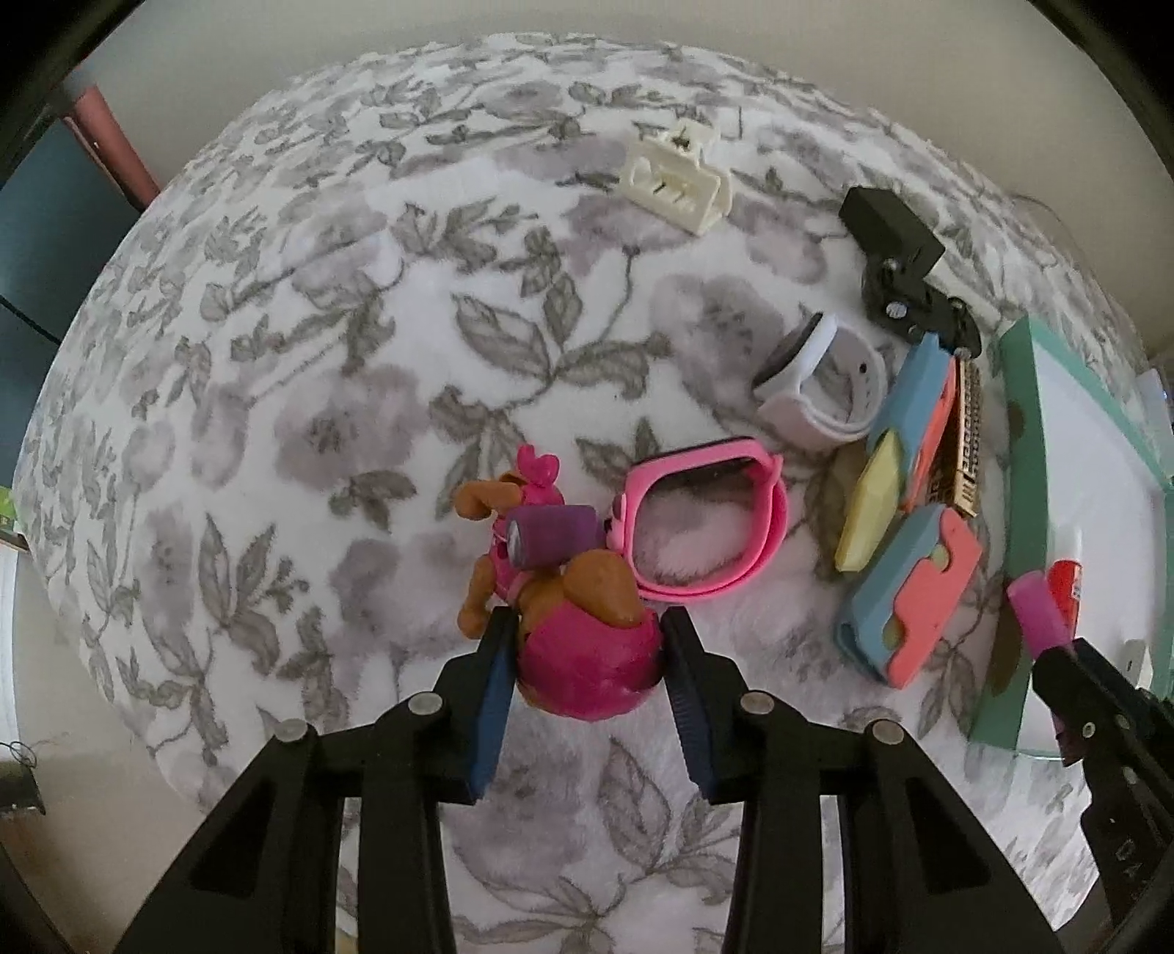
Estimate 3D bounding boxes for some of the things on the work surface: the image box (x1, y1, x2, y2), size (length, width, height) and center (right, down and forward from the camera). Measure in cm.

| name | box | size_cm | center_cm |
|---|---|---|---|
| blue and yellow cutter | [835, 333, 956, 572] | [10.2, 3.4, 3.5] | [11.7, -1.1, 14.4] |
| blue and yellow cutter | [834, 503, 981, 688] | [7.2, 4.0, 2.4] | [12.0, 4.0, 13.4] |

